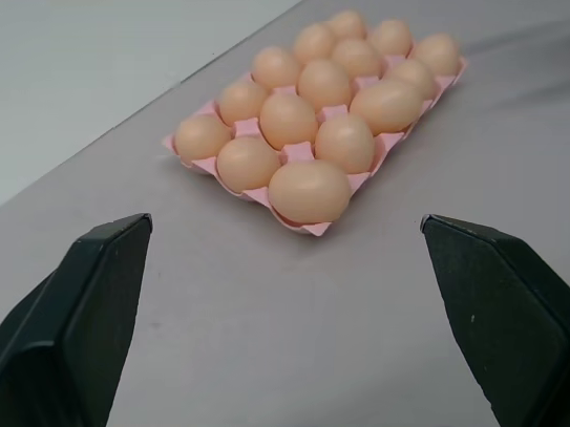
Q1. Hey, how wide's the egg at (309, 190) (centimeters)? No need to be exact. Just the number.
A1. 5

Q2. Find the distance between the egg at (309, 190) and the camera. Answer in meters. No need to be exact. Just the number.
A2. 0.24

